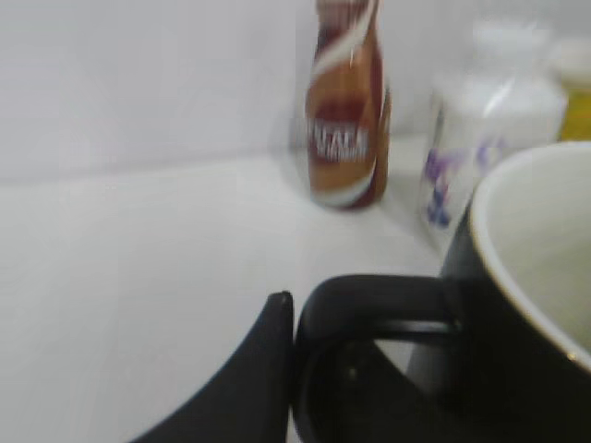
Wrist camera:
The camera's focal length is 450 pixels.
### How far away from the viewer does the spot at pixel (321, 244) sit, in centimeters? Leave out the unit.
28.9

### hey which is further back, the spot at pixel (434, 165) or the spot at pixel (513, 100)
spot at pixel (434, 165)

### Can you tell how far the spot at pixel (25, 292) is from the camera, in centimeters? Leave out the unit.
26.9

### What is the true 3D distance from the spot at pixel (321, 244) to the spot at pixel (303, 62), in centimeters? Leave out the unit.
14.8

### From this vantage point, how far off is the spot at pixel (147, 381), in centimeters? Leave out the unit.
21.5

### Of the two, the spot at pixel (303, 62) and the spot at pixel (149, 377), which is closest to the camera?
spot at pixel (149, 377)

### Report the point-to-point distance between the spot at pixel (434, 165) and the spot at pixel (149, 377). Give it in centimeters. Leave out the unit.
18.8

